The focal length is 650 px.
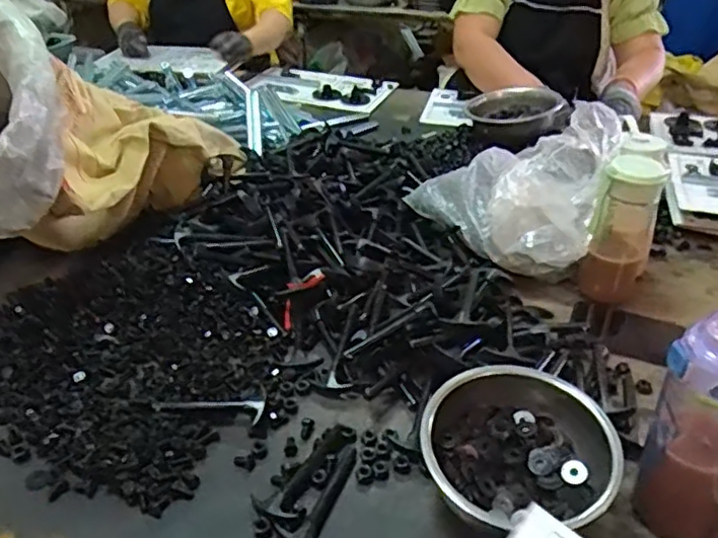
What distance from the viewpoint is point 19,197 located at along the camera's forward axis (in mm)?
725

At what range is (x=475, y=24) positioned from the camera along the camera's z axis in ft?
5.109

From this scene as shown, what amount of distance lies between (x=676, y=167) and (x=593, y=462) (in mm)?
673

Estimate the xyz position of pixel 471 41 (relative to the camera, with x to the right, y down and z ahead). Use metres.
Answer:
(0.277, -0.564, 1.573)

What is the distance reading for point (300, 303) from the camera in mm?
841

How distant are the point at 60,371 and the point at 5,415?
71 mm

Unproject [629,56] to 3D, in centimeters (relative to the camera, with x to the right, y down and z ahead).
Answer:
(65.9, -52.0, 155.8)

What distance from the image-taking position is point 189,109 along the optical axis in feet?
4.089

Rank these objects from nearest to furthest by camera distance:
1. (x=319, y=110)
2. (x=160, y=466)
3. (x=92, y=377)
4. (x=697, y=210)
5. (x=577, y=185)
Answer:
1. (x=160, y=466)
2. (x=92, y=377)
3. (x=577, y=185)
4. (x=697, y=210)
5. (x=319, y=110)

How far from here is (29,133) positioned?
688 mm

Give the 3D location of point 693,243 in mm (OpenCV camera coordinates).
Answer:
(526, -41, 1026)

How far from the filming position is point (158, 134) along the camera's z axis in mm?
954

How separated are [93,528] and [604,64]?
4.971 feet

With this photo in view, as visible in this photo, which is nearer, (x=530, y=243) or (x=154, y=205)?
(x=530, y=243)

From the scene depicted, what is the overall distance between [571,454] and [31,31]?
718mm

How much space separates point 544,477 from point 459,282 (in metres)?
0.274

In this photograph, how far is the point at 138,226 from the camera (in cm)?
100.3

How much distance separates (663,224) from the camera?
1.070 metres

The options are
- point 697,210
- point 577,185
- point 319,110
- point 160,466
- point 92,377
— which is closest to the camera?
point 160,466

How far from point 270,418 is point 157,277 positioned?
263 mm

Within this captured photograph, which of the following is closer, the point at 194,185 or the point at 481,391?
the point at 481,391

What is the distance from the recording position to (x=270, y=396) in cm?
72.6

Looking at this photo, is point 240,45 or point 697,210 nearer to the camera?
point 697,210
